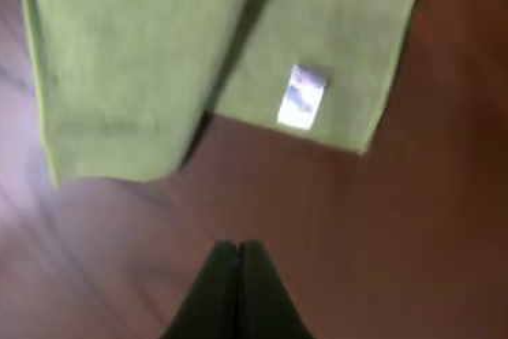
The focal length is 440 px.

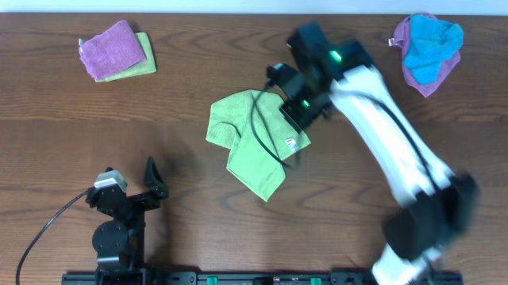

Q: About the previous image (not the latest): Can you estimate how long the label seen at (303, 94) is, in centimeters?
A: 3.7
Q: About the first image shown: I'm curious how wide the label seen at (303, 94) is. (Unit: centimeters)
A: 2.1
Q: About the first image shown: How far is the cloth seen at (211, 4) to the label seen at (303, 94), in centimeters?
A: 7.7
